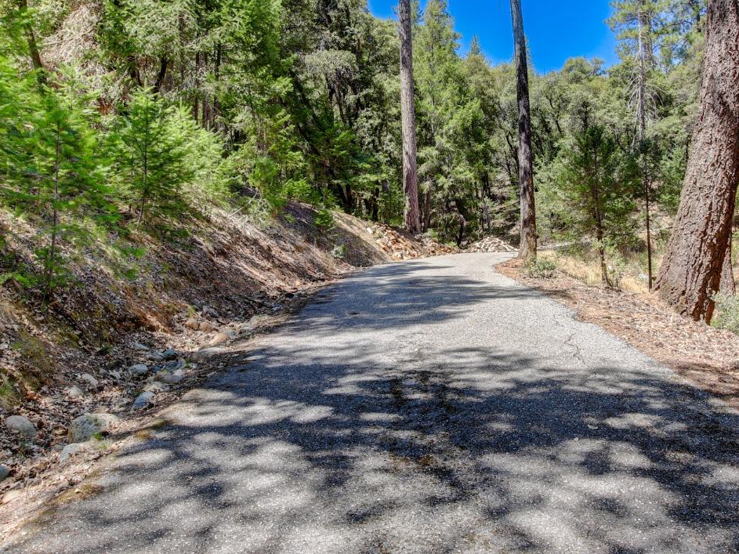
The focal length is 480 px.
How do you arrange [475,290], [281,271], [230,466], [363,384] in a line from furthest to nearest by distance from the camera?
[281,271], [475,290], [363,384], [230,466]

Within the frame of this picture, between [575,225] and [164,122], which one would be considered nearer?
[164,122]

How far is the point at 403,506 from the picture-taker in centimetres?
213

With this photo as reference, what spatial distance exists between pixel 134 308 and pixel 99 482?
116 inches

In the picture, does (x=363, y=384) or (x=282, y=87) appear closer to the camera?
(x=363, y=384)

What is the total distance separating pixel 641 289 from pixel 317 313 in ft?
42.7

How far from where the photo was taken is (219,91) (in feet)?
35.6

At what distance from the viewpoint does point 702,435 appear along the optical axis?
2.45 metres

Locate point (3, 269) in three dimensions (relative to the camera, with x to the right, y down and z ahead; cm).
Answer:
(-283, -7, 413)

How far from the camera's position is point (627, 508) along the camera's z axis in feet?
6.37

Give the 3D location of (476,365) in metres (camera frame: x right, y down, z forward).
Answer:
(0.90, 0.72, 3.89)

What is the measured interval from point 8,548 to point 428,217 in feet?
91.0

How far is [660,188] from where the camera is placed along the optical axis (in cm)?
1857

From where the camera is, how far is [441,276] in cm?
971

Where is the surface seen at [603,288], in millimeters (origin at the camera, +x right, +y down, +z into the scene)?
(3926, 188, 7599)

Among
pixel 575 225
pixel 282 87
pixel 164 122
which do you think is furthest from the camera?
pixel 575 225

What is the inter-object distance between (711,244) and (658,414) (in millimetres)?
3679

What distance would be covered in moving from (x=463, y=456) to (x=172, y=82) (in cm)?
1288

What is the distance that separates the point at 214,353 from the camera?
4.87 m

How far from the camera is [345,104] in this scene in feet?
76.8

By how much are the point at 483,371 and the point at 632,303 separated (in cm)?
336

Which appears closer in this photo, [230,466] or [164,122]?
[230,466]

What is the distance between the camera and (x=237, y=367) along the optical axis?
4.33m
